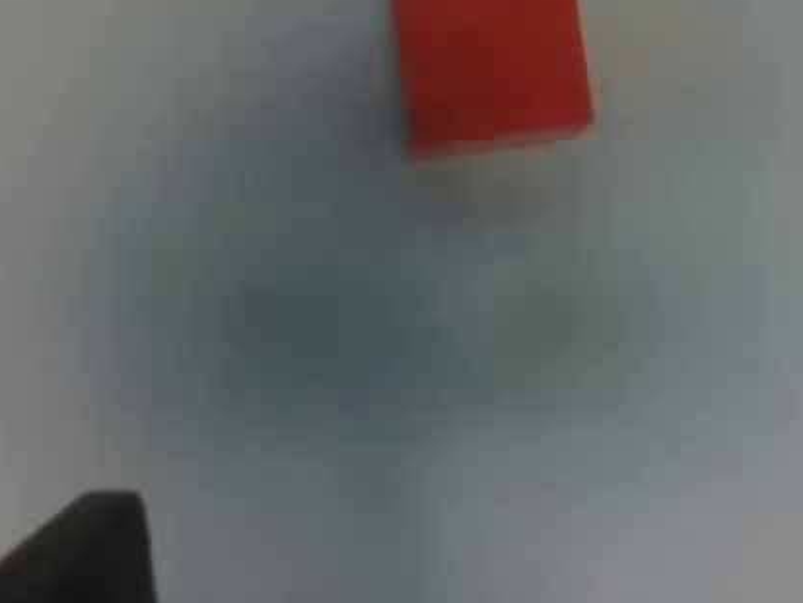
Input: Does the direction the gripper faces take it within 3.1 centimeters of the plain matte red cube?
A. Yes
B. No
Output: A
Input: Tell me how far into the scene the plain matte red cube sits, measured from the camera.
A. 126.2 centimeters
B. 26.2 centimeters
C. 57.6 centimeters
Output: B
